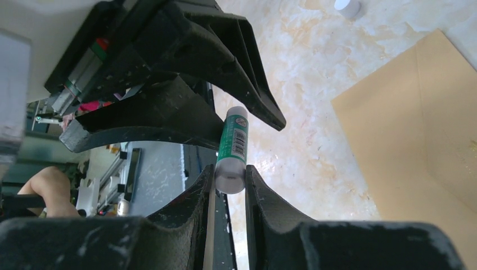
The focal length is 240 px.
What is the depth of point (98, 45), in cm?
9.1
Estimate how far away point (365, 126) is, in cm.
23.9
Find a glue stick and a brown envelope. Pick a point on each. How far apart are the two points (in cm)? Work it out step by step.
Glue stick: at (230, 165), depth ≈ 14.2 cm
Brown envelope: at (406, 111), depth ≈ 21.3 cm
Gap in the image plane ≈ 15.8 cm
Depth gap = 21.3 - 14.2 = 7.1 cm
Distance = √(gap in the image plane² + depth gap²) = √(15.8² + 7.1²) = 17.3 cm
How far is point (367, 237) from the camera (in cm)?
3.2
